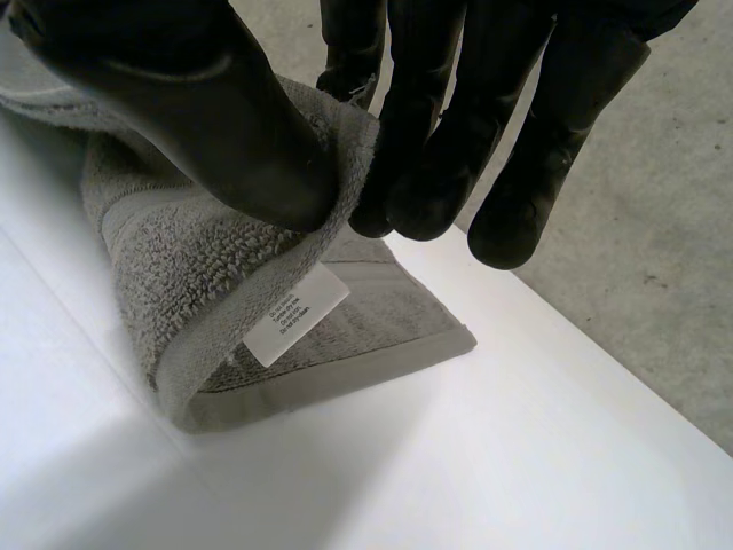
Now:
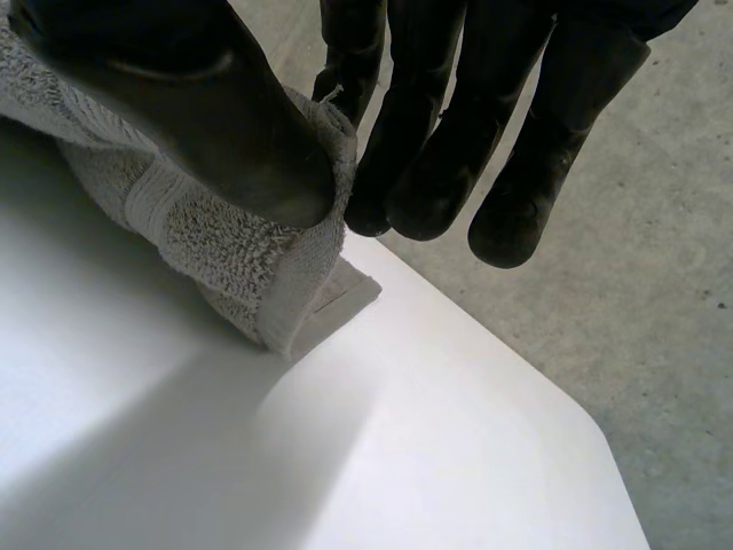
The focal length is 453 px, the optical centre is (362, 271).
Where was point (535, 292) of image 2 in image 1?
[674, 325]
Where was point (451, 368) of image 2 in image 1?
[584, 398]
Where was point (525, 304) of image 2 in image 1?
[661, 336]
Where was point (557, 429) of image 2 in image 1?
[701, 476]
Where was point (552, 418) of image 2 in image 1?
[695, 464]
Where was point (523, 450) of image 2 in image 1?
[665, 493]
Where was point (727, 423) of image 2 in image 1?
out of view
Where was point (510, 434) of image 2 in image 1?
[649, 474]
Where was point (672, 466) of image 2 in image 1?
out of view
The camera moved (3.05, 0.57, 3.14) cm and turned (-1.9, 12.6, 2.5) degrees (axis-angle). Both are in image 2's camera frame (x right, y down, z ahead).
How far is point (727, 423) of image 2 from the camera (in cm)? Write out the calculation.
Match in image 1: out of view, so can't triangulate
Depth by eye ≈ 57.1 cm
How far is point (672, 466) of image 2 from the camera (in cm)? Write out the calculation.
Match in image 1: out of view, so can't triangulate
Depth by eye ≈ 60.3 cm
